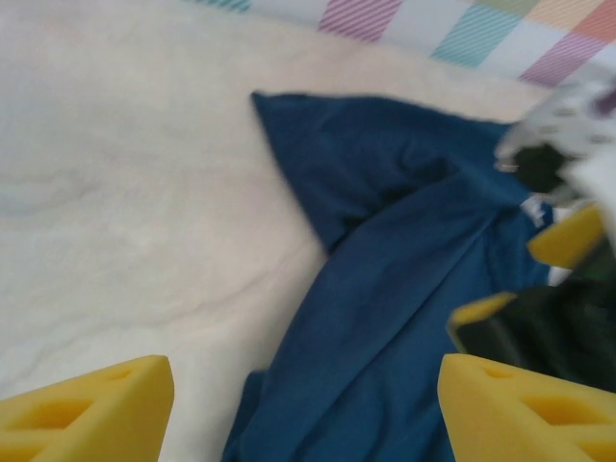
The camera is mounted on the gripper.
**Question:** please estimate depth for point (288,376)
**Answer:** Roughly 26 centimeters

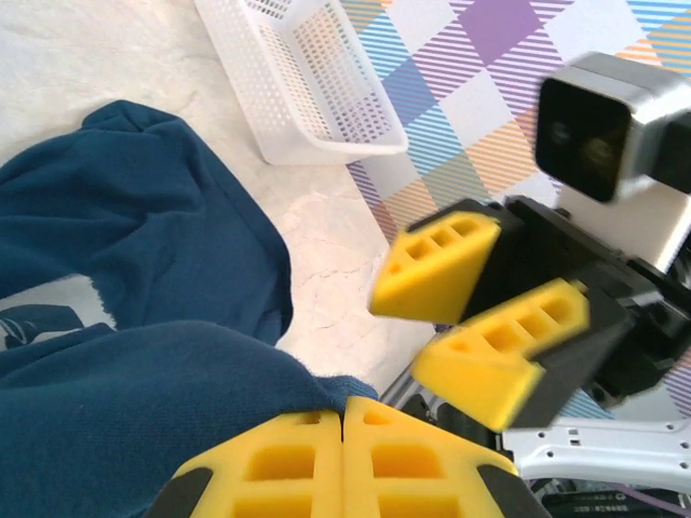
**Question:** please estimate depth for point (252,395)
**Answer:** Roughly 9 centimeters

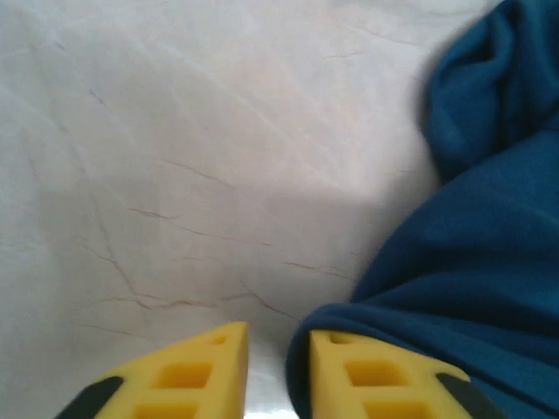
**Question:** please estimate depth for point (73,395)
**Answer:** Roughly 9 centimeters

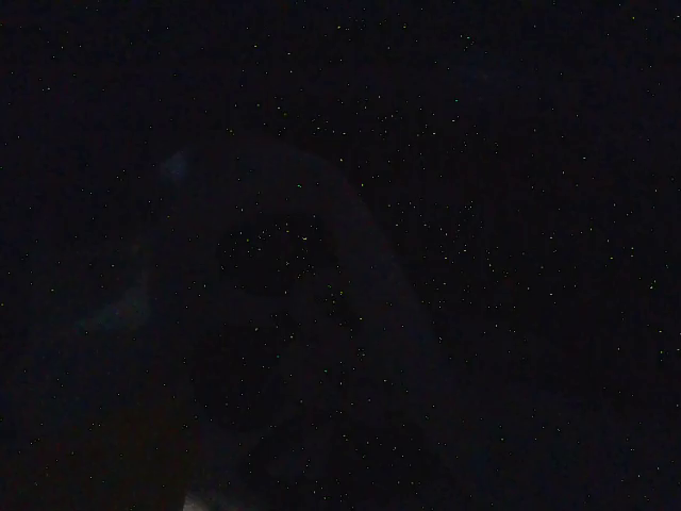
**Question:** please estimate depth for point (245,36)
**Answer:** Roughly 9 centimeters

